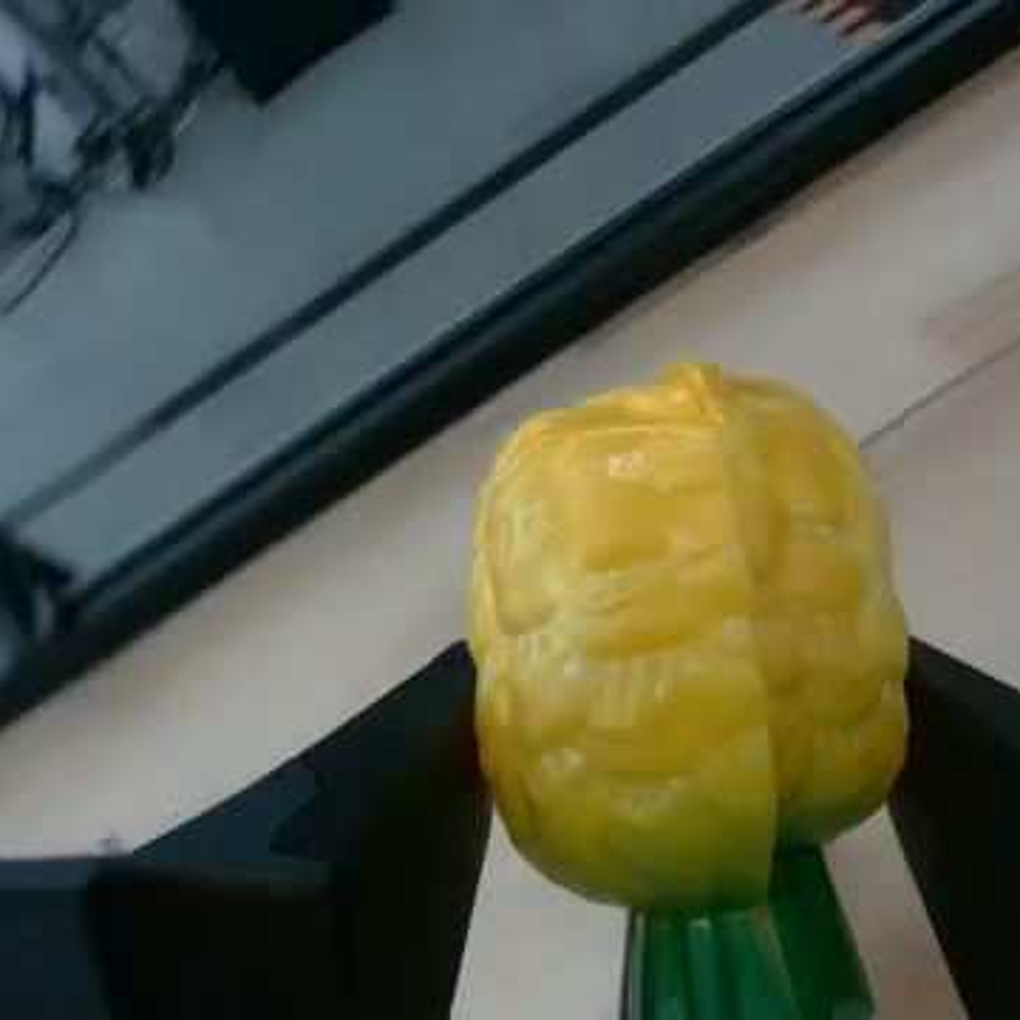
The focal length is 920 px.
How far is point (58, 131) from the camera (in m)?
2.645
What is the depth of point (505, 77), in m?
2.112
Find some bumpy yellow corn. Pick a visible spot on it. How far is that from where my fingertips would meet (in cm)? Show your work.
Where the fingertips would meet: pixel (681, 680), depth: about 11.0 cm
Bumpy yellow corn: pixel (692, 667), depth: about 8.3 cm
Ahead = object depth - fingertip depth = 8.3 - 11.0 = -2.7 cm
Right of the fingertips: about -0.1 cm
Down from the fingertips: about -0.6 cm
Total distance = sqrt(ahead^2 + right^2 + down^2) = sqrt((-2.7)^2 + (-0.1)^2 + (-0.6)^2) = 2.8 cm
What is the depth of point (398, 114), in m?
2.208
